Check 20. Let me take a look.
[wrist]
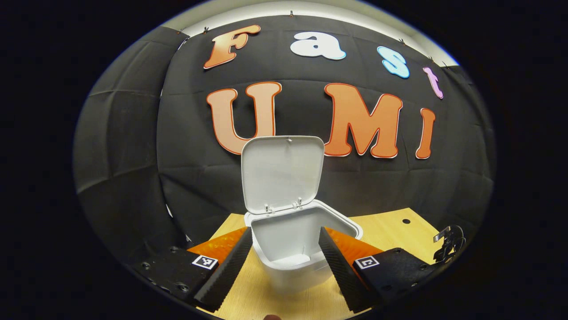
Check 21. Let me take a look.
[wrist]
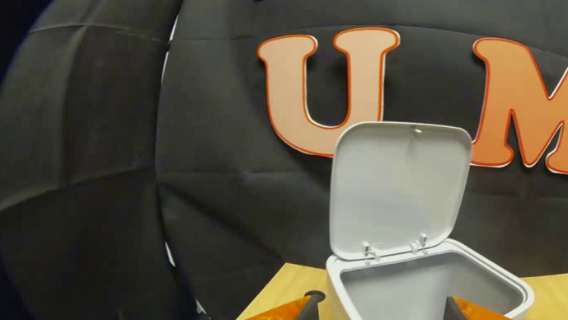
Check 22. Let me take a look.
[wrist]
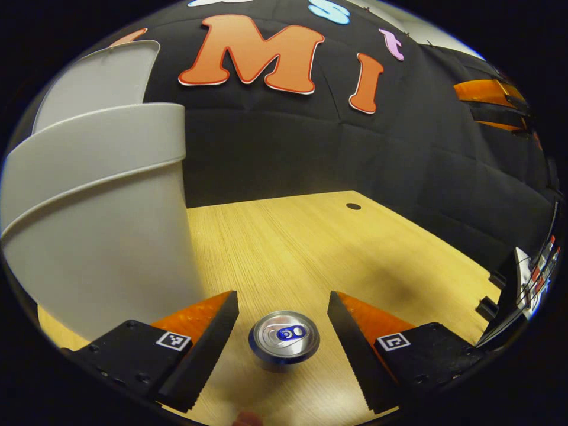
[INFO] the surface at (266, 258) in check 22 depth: 40 centimetres
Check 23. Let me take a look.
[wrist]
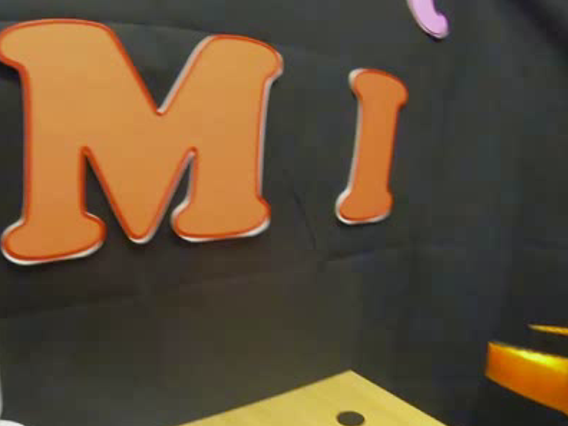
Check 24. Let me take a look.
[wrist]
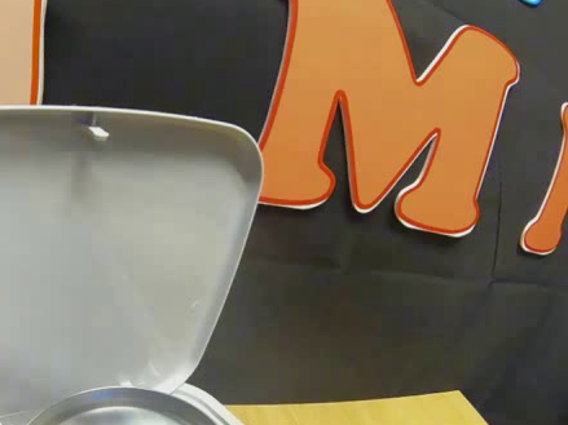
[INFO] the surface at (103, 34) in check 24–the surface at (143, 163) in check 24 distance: 23 centimetres
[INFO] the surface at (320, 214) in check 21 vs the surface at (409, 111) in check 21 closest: the surface at (409, 111) in check 21
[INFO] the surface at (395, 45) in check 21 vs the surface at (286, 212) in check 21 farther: the surface at (286, 212) in check 21
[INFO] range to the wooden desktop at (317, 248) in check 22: 44 centimetres
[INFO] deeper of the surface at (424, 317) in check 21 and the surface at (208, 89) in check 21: the surface at (208, 89) in check 21
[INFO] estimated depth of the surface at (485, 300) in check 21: 26 centimetres
